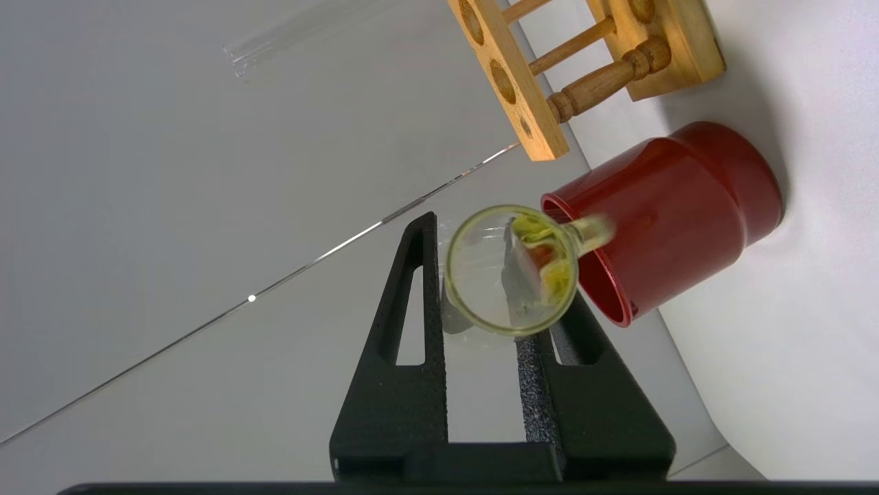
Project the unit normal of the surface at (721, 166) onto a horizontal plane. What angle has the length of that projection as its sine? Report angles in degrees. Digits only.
84
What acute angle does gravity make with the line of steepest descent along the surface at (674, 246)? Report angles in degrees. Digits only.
5
